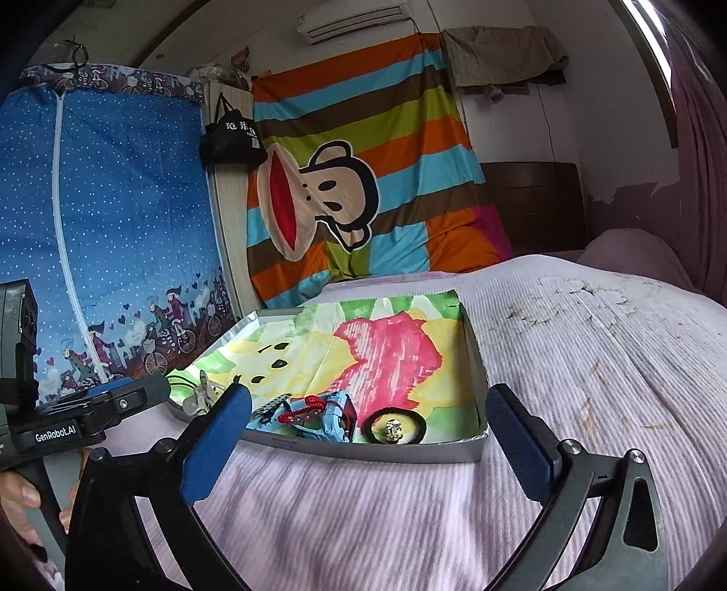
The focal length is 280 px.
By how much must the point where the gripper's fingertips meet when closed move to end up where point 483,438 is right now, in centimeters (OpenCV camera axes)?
(8.4, 5.9, 4.3)

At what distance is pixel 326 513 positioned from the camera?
15.7 cm

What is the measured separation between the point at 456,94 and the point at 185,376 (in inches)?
72.09

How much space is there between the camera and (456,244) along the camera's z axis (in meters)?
1.180

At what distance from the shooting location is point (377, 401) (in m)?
0.272

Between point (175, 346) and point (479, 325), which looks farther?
point (175, 346)

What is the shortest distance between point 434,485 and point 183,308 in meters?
1.070

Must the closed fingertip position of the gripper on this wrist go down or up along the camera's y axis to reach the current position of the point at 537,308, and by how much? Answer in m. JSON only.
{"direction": "up", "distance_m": 0.035}

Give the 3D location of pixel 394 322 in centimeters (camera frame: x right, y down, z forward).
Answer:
(4.1, 2.3, 39.1)

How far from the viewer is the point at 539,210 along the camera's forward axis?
1283mm

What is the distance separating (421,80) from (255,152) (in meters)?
1.051

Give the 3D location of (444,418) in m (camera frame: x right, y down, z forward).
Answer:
(0.072, 0.103, 0.235)

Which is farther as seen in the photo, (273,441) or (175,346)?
(175,346)

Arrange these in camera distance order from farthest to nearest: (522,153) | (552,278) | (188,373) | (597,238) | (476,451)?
(522,153)
(597,238)
(552,278)
(188,373)
(476,451)

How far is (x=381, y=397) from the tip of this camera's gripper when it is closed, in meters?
0.159

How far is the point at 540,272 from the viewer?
15.19 inches

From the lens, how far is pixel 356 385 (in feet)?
0.987

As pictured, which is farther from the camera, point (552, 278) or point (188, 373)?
point (552, 278)

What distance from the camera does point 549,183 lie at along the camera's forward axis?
4.003 ft

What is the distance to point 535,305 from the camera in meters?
0.326

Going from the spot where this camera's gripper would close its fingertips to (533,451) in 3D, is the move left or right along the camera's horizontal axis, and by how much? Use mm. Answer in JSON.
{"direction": "right", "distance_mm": 50}

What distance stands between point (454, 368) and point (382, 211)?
1222 millimetres

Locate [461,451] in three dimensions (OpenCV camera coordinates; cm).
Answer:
(7.1, 10.6, 17.7)

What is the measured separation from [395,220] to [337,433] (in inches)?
49.61

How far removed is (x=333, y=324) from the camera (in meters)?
0.419

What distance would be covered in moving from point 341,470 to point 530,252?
1.557m

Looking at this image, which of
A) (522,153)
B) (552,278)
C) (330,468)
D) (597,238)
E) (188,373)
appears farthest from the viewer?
(522,153)
